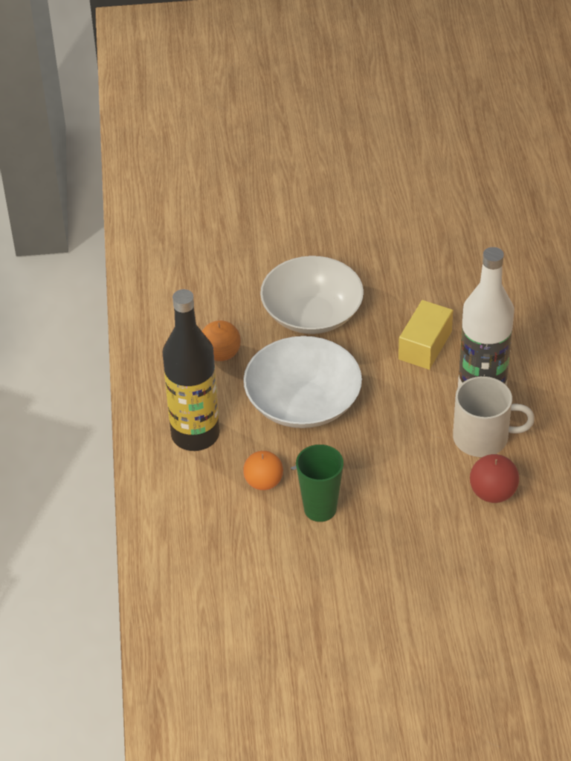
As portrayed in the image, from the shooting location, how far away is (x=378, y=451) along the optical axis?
9.385 feet

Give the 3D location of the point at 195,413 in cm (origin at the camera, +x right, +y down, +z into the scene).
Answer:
(-13.5, 5.0, 280.4)

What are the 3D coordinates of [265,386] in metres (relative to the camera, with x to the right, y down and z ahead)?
(-0.031, 0.009, 2.938)

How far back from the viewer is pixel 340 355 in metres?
2.942

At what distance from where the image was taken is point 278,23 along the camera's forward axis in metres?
3.578

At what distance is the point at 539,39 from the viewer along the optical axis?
3528 millimetres

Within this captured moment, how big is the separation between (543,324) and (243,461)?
560 mm

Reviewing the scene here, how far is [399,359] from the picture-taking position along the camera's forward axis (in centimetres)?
298.4

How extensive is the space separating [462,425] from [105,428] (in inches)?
51.51

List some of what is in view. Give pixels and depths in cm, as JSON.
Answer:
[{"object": "mug", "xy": [485, 416], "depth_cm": 289.8}]

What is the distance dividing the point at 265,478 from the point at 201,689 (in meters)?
0.353

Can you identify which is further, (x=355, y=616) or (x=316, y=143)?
(x=316, y=143)

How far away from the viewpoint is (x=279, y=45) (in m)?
3.532

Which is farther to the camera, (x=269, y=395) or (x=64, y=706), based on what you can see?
(x=64, y=706)

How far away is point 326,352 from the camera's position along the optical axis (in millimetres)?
2955

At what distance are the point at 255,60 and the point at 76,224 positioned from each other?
3.288 ft

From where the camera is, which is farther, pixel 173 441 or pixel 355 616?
pixel 173 441

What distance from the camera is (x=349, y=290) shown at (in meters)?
3.058
